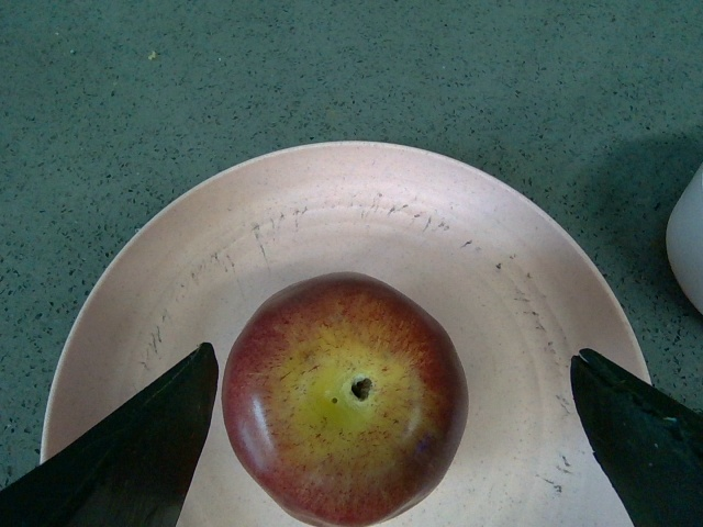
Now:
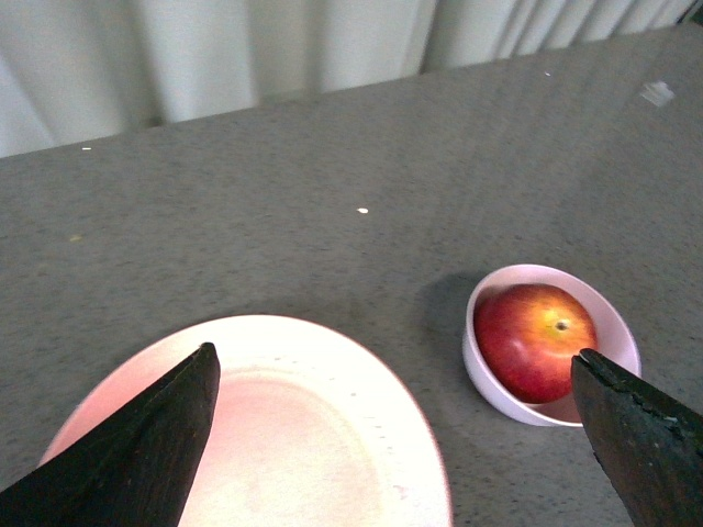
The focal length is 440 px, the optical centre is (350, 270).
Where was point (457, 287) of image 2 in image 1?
[658, 144]
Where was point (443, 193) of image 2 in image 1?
[640, 19]
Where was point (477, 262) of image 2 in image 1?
[689, 113]
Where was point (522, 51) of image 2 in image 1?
out of view
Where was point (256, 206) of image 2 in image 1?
[373, 29]
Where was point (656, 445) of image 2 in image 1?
on the gripper
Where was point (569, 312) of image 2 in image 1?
out of view
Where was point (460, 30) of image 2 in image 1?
out of view
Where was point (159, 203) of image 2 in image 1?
[252, 21]
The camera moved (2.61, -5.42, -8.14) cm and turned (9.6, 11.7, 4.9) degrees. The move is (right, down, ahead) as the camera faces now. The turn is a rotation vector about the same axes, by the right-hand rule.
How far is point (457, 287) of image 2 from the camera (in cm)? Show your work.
Match in image 1: (658, 144)
Lens distortion: small
Corrected for the turn = (658, 144) rotated by (-9.6, -11.7, -4.9) degrees = (525, 211)
Shift in y = 211 − 287 = -76 px
Pixels from centre = 211 − 270 = -59 px
Depth = (focal length × move down − pixels from centre × move ahead) ÷ shift = (440 × (-5.42) − (-59) × (-8.14)) ÷ (-76) = (-2384.8 − 480.26) ÷ (-76) = -2865.06 ÷ (-76) = 37.7 cm
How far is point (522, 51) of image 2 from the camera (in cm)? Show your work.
Match in image 1: out of view, so can't triangulate
Depth ≈ 63.6 cm
